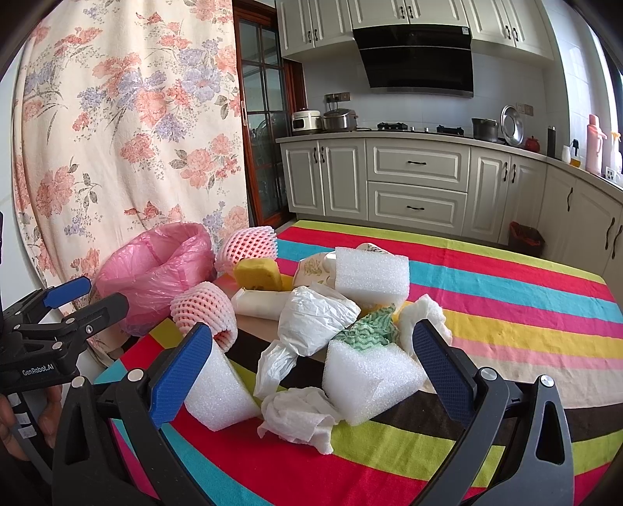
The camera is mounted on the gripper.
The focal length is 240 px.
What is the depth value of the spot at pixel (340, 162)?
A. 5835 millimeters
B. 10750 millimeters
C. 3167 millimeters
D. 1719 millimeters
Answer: D.
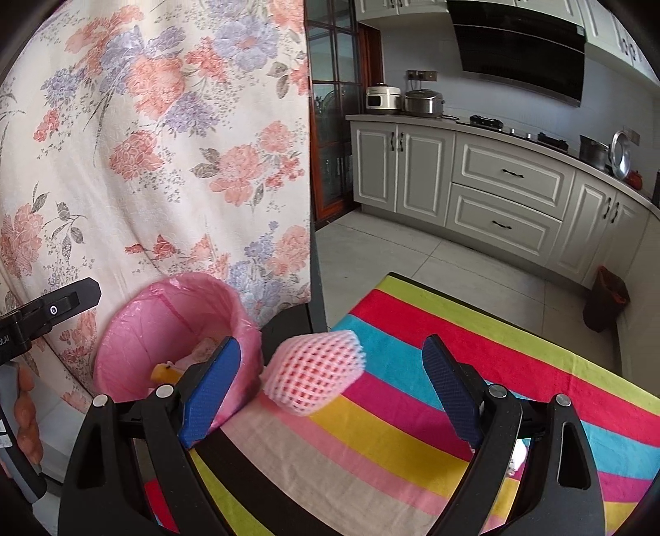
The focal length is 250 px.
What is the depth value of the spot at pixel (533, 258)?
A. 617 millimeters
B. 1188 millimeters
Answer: B.
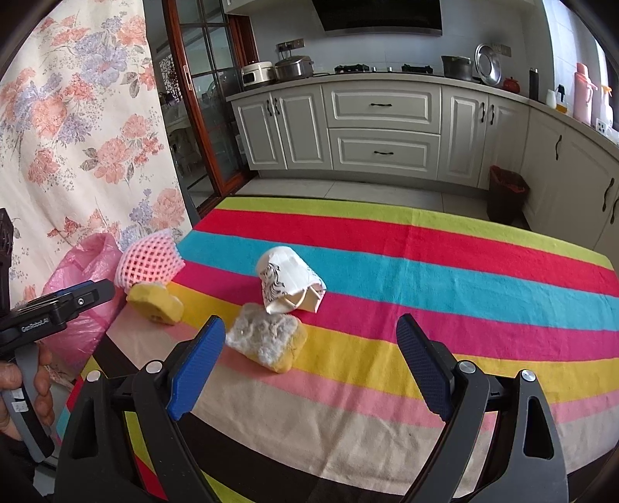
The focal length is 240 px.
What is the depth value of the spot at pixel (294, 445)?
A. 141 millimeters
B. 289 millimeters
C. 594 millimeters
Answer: A.
